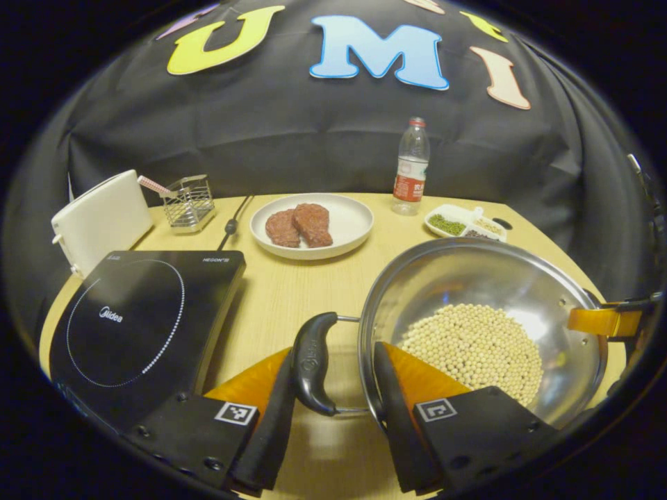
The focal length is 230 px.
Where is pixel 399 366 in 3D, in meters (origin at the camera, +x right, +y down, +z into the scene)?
(0.038, 0.076, 0.108)

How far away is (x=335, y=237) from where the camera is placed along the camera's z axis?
370 millimetres

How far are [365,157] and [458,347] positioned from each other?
19.43 inches

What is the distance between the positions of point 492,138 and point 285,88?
57.1 cm

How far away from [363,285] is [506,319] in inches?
7.85

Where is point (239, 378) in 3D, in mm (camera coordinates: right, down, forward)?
(-51, 80, 94)

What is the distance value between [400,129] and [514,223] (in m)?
0.410

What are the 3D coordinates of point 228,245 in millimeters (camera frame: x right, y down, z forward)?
(-186, -10, 361)

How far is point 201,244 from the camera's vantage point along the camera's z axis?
365 millimetres

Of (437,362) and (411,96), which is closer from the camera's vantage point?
(437,362)

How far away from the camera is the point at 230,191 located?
0.534 meters

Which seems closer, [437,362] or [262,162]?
[437,362]

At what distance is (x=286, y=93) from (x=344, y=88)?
0.449ft

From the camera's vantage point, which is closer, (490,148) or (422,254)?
(422,254)

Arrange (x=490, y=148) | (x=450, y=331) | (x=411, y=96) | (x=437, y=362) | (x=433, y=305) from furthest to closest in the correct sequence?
(x=490, y=148) > (x=411, y=96) > (x=433, y=305) > (x=450, y=331) > (x=437, y=362)

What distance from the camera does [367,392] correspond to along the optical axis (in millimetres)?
95

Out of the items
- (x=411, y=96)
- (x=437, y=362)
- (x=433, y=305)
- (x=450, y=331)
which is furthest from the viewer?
(x=411, y=96)

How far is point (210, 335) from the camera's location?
0.506 feet

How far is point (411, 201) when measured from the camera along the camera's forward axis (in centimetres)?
42.2

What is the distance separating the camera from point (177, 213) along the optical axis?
395mm

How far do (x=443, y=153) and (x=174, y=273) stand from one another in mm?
629

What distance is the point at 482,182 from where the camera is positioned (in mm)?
515

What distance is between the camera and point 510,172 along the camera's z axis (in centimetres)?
48.2
